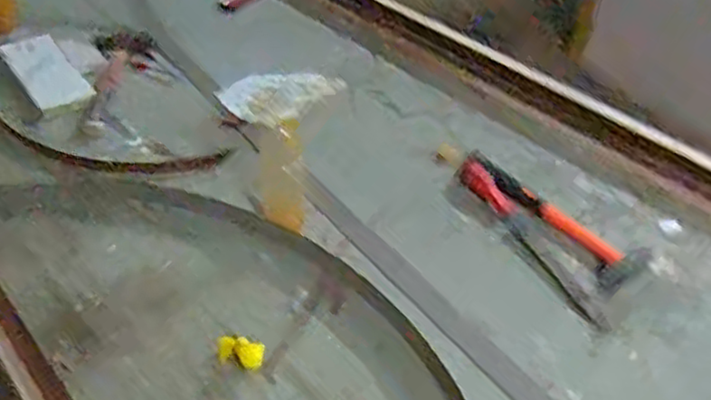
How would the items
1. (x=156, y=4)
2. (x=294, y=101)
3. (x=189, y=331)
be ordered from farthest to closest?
(x=156, y=4)
(x=294, y=101)
(x=189, y=331)

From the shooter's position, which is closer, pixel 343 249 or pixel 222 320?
pixel 222 320

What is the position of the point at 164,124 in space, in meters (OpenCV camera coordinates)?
(-0.373, -0.145, 1.343)

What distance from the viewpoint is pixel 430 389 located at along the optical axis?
2.579 ft

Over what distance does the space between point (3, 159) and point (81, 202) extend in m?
0.121

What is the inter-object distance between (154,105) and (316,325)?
657 mm

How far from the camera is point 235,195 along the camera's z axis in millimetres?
978

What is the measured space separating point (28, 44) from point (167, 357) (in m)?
0.611

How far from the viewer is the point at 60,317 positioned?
0.806m

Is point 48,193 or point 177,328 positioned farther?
point 48,193

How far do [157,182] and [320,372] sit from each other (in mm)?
401

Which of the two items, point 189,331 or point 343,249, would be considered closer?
point 189,331

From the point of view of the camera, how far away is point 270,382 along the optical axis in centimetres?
76.4

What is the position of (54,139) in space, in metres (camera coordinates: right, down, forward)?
(-0.511, -0.102, 1.151)

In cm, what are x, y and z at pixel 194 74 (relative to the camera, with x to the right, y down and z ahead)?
(-31.6, -24.0, 136.3)

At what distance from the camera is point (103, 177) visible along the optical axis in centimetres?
100.0

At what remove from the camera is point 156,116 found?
1.319 meters

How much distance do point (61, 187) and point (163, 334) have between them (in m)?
0.300

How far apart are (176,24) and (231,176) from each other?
0.438 meters

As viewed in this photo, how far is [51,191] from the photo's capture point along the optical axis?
37.79 inches

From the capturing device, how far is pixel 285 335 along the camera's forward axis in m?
0.814

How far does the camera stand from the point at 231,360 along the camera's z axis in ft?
2.552

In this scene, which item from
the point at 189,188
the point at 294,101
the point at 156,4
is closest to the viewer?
the point at 294,101
